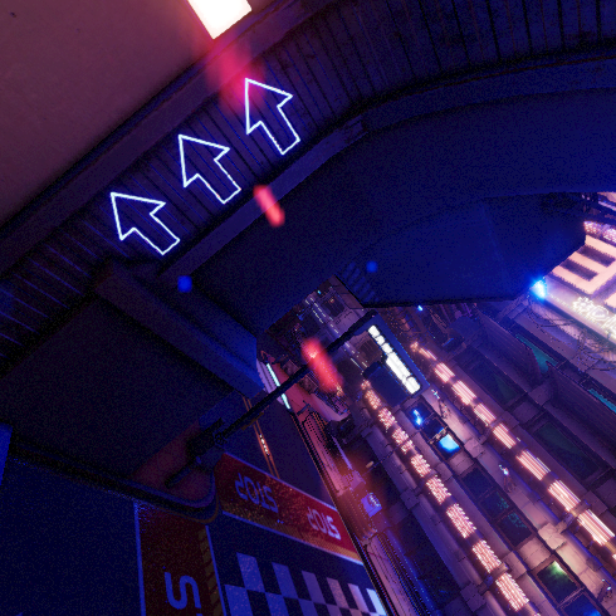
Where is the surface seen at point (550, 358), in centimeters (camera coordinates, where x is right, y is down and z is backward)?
(1457, 294, -2534)

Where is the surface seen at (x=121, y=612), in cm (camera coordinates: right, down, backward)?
(-343, 552, -773)

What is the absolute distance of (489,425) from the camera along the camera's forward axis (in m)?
23.5

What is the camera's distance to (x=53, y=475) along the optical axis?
8.24 metres

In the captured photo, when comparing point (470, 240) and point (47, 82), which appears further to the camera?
point (470, 240)

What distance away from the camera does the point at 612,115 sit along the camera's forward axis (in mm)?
5834

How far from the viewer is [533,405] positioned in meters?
24.2

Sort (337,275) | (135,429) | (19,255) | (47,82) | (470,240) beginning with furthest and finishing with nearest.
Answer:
1. (337,275)
2. (470,240)
3. (135,429)
4. (19,255)
5. (47,82)

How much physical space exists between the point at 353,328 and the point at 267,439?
9725mm

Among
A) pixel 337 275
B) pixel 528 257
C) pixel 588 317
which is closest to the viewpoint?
pixel 528 257

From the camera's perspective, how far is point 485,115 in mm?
6702

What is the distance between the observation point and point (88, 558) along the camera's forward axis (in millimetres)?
7811

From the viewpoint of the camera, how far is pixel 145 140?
229 inches

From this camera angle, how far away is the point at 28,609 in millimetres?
6411

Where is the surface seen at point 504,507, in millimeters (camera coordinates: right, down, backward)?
(10280, 10338, -22629)

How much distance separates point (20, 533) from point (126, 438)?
92.9 inches

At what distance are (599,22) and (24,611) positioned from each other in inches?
441

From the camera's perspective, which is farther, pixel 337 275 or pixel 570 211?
pixel 337 275

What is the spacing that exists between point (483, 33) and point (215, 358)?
7125 mm

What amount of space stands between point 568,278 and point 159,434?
82.0 ft

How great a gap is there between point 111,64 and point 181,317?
14.3 feet

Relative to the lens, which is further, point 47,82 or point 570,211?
point 570,211

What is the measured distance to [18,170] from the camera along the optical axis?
19.7ft
